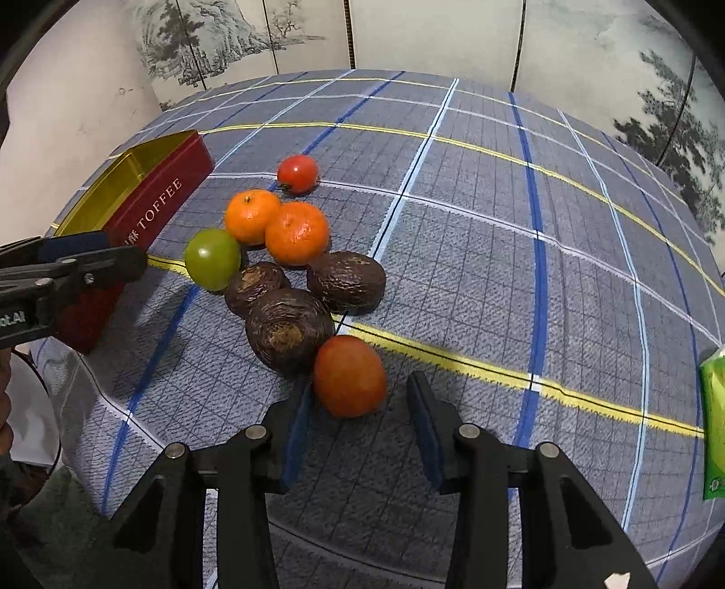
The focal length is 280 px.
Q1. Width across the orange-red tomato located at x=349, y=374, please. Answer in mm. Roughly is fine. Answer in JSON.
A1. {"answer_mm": 29}

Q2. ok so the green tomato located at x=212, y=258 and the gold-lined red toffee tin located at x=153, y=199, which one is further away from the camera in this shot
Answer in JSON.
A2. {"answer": "gold-lined red toffee tin"}

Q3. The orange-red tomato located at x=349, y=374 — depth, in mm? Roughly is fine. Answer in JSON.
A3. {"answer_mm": 102}

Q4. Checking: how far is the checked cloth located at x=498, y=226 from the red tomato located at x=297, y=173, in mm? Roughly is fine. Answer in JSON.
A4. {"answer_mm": 147}

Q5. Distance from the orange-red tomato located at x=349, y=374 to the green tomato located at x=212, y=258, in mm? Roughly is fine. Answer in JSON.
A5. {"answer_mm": 100}

